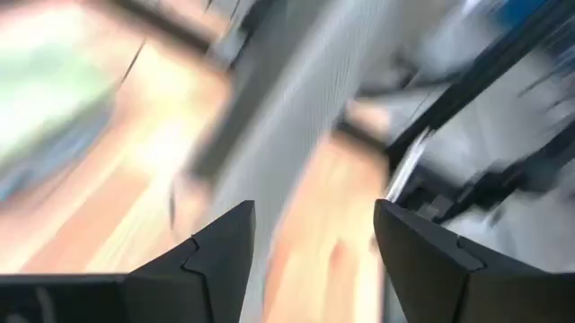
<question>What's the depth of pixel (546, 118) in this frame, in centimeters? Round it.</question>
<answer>432 cm</answer>
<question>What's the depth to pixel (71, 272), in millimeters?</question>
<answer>298 mm</answer>
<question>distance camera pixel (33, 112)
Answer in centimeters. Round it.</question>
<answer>32 cm</answer>
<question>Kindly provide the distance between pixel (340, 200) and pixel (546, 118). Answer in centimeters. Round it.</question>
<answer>540 cm</answer>
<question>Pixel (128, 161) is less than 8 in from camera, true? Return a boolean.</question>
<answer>false</answer>
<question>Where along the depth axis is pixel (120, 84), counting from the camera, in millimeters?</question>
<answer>463 mm</answer>
